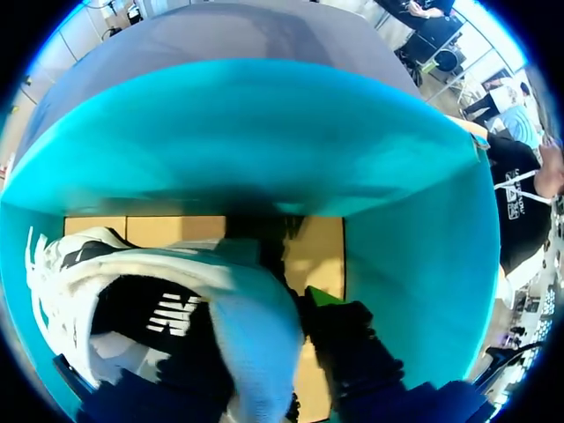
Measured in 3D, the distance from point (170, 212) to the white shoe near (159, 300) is 72 mm.
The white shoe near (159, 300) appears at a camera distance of 95 mm.
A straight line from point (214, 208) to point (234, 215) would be 26 mm long.
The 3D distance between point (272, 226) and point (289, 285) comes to 53 mm.
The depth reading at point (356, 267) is 141 mm.
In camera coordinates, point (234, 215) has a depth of 151 mm.
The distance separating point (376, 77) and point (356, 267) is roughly 305 mm.
